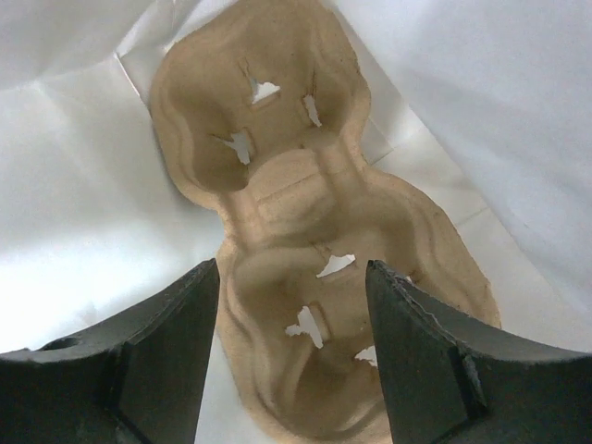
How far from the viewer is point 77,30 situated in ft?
0.71

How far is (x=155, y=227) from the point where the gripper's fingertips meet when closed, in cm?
11.6

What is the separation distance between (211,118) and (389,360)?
0.17 m

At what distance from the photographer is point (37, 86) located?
0.21 meters

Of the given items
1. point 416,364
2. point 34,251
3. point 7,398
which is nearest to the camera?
point 7,398

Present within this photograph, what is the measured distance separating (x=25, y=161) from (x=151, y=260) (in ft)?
0.27

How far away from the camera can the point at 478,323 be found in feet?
0.29

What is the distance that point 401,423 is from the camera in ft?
0.33

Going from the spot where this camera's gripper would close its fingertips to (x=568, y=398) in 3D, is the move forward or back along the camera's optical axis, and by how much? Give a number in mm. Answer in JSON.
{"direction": "back", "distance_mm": 105}

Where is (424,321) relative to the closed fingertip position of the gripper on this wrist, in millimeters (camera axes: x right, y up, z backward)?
(30, -5, 62)

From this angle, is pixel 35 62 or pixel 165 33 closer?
pixel 35 62

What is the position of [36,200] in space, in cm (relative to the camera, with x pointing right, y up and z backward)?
(-13.5, 1.1, -20.7)

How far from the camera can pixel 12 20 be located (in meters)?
0.20

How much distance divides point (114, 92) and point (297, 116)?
10.4 cm

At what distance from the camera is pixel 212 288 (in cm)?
13.4

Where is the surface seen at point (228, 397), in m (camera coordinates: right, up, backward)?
(-0.043, -0.110, -0.249)

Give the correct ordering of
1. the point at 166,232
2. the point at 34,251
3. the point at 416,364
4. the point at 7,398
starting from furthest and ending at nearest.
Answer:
the point at 166,232 → the point at 34,251 → the point at 416,364 → the point at 7,398

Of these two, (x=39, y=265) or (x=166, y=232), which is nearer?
(x=39, y=265)

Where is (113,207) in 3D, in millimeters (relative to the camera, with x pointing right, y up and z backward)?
(-102, 8, -223)

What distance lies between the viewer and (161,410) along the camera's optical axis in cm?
8.6

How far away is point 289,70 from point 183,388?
181mm

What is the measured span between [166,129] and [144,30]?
0.06 metres

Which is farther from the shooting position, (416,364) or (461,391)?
(416,364)

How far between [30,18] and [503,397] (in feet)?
0.86

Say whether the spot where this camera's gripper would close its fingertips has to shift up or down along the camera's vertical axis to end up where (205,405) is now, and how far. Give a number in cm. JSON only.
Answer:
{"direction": "down", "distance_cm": 9.5}

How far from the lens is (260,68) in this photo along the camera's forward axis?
0.746ft

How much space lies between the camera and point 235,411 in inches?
9.94
